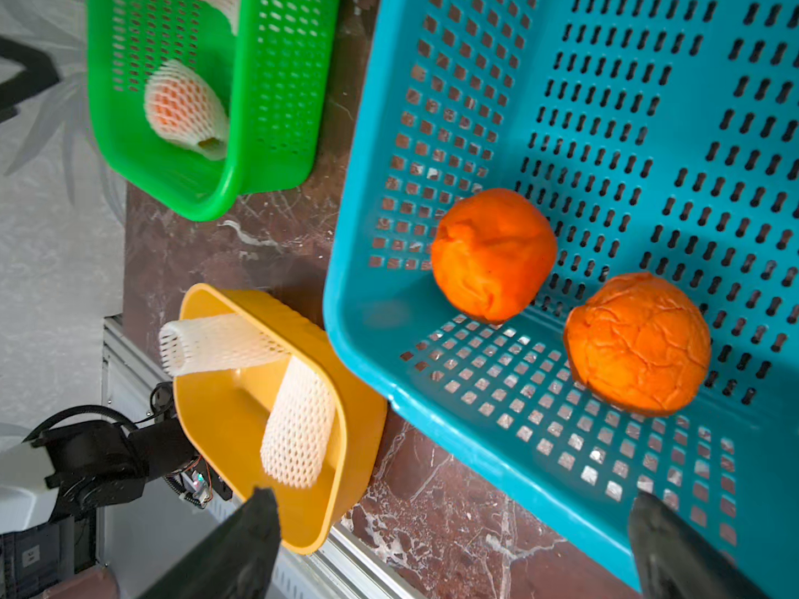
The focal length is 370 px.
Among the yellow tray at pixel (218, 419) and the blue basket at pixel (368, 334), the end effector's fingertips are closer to the blue basket.
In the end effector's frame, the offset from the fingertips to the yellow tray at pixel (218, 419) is 25.6 cm left, 21.0 cm down and 24.4 cm forward.
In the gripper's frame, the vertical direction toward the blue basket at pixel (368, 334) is down.
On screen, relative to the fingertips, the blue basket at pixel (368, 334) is higher.
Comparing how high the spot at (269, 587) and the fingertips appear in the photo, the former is lower.
